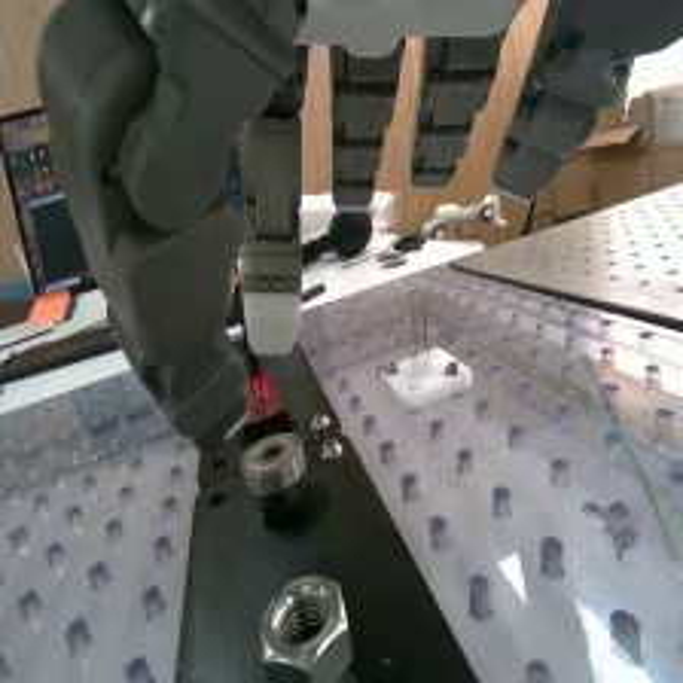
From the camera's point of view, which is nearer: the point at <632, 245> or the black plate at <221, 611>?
The black plate at <221, 611> is nearer the lens.
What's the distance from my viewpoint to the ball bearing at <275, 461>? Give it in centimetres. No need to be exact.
About 15 centimetres from the camera.
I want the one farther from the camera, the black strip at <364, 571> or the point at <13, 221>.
The point at <13, 221> is deeper.
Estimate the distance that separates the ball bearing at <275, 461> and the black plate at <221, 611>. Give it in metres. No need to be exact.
Looks like 0.04 metres.
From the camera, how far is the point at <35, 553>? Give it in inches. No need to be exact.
It's roughly 7 inches from the lens.
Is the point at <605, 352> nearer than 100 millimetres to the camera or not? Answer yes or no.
No
